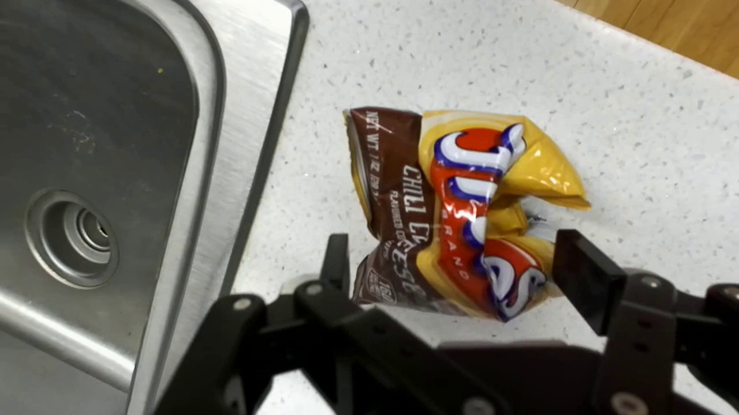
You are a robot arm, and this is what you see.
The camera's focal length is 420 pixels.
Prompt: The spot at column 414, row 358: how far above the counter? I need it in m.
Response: approx. 0.146 meters

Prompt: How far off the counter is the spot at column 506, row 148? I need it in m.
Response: approx. 0.054 meters

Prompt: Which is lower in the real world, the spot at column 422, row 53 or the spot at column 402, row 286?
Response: the spot at column 422, row 53

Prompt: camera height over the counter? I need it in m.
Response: approx. 0.214 meters

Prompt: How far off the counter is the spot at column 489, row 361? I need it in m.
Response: approx. 0.138 meters

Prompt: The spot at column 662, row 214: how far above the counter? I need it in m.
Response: approx. 0.000 meters

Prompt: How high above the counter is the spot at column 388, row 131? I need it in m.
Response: approx. 0.045 meters

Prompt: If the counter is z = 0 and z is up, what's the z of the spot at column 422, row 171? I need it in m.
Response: approx. 0.051 meters

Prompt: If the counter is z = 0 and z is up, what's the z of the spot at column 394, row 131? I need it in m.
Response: approx. 0.045 meters

